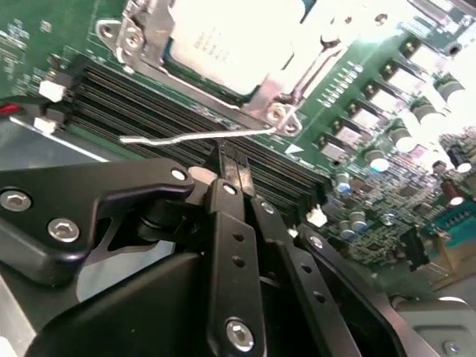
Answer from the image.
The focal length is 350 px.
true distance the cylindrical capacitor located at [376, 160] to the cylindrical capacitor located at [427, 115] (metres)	0.028
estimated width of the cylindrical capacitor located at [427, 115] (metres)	0.011
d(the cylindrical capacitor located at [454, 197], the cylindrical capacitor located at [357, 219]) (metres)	0.046
